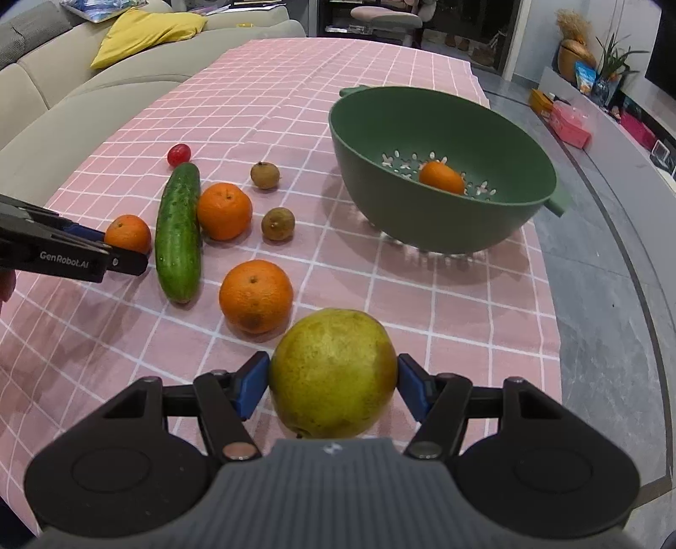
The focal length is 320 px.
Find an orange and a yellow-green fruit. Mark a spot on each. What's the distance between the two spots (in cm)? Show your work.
Orange: pixel (257, 292), depth ≈ 18.4 cm
Yellow-green fruit: pixel (332, 378), depth ≈ 11.0 cm
Offset in the image plane ≈ 5.3 cm
Depth offset = 18.4 − 11.0 = 7.4 cm
Straight-line distance = √(offset in the image plane² + depth offset²) = √(5.3² + 7.4²) = 9.1 cm
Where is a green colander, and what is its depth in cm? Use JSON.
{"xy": [385, 132], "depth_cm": 30.5}
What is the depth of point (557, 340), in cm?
21.0
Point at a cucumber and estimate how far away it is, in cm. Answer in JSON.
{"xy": [177, 231], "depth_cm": 21.4}
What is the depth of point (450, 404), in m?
0.078
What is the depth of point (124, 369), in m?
0.186
